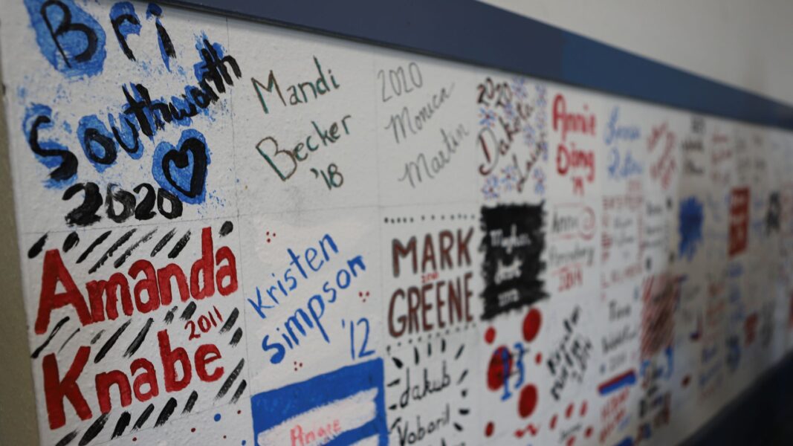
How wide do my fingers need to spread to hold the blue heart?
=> 7.0 centimetres.
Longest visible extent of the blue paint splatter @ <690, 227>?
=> 15.1 centimetres.
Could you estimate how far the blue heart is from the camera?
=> 55.5 centimetres.
